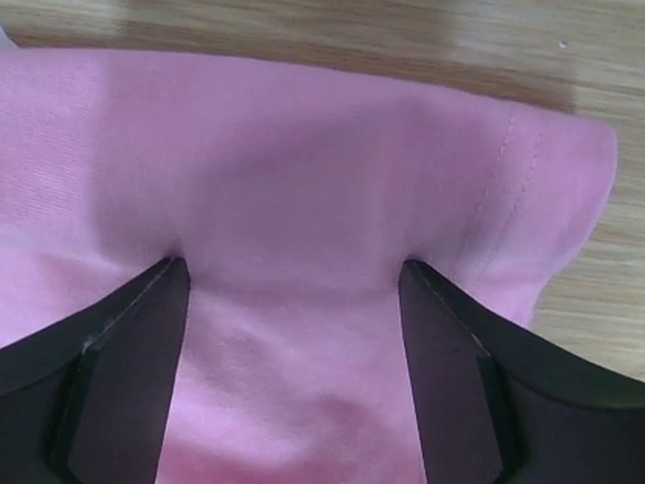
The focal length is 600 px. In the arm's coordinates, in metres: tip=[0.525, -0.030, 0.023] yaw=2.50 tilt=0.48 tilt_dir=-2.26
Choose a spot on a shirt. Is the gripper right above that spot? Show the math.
Shirt: pixel (314, 168)
Going straight down, the gripper lands at: (288, 262)
Gap right in the picture ≈ 0.005 m
Gap up in the picture ≈ 0.026 m
Picture right, in the arm's axes = (cos(yaw), sin(yaw)) = (cos(2.50), sin(2.50)) = (-0.801, 0.598)
Picture up, in the arm's axes = (-sin(yaw), cos(yaw)) = (-0.598, -0.801)
Move = gap right × picture right + gap up × picture up = 0.005 × (-0.801, 0.598) + 0.026 × (-0.598, -0.801) = (-0.020, -0.018) m
New position = tip + move = (0.525, -0.030) + (-0.020, -0.018) = (0.505, -0.048) m
Length of the move = √((-0.020)² + (-0.018)²) = 0.027 m
Lined up (within 0.02 m)? 0.027 ≥ 0.02, so no
